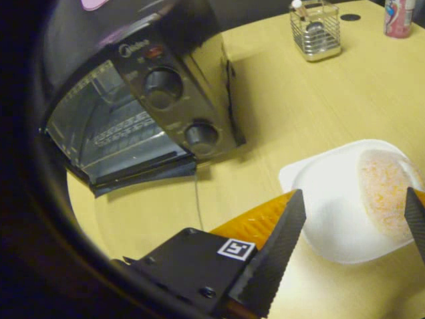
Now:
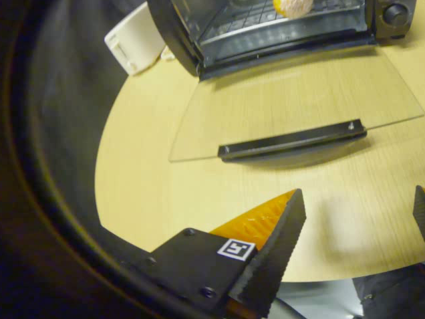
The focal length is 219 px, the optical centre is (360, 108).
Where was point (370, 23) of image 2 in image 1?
[184, 147]
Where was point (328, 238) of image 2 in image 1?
out of view
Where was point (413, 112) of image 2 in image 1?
hidden
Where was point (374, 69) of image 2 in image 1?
[207, 201]
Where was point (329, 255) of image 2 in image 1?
out of view
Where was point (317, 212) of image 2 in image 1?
out of view
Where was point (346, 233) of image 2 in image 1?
out of view
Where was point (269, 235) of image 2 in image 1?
on the gripper
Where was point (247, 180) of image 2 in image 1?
out of view
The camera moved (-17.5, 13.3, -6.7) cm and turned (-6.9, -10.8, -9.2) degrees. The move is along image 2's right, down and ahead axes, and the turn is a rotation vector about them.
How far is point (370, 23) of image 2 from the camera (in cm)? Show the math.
Match in image 1: (184, 147)
Lens distortion: too large to triangulate
Estimated depth ~ 28.5 cm
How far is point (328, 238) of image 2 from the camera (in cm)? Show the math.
Match in image 1: out of view, so can't triangulate
Estimated depth ~ 16.7 cm
